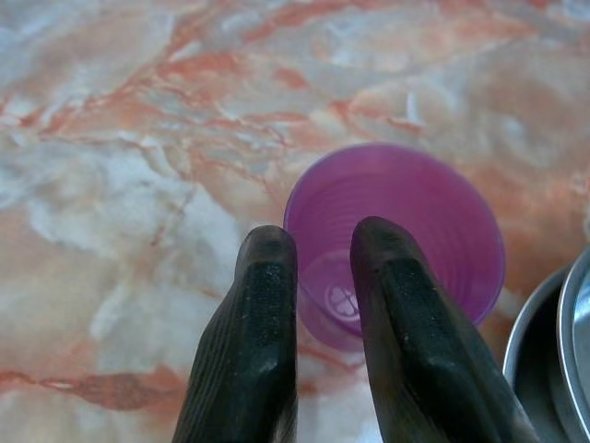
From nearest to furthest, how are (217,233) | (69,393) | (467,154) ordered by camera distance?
(69,393) < (217,233) < (467,154)

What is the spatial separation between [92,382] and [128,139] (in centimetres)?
14.6

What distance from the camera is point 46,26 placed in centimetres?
29.1

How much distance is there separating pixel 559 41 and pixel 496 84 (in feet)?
0.304

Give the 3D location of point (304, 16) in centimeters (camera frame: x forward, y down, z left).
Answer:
(31.6, -17.6, -0.8)

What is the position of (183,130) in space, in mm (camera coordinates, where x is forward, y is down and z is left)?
(249, -61, 75)

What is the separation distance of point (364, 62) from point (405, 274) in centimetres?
26.3

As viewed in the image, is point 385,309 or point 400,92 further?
point 400,92

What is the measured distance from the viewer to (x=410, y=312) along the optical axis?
63 millimetres

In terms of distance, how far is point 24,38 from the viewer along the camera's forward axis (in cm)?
28.3

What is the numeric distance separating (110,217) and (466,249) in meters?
0.188

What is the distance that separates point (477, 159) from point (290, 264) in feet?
0.730

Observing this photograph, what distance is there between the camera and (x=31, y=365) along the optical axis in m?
0.177

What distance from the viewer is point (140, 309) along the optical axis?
19.2 cm

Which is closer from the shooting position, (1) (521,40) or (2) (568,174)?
(2) (568,174)

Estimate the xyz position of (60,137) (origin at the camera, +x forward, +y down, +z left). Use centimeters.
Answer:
(24.1, -5.6, 15.2)

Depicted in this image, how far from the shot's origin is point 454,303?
6.6 centimetres

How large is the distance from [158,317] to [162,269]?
0.027m

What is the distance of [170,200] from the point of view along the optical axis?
22.3 centimetres

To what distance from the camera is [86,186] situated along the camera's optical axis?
8.82 inches

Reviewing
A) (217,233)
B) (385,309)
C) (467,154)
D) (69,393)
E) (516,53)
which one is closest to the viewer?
(385,309)

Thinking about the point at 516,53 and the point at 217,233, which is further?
the point at 516,53

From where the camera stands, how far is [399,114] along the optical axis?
268 mm
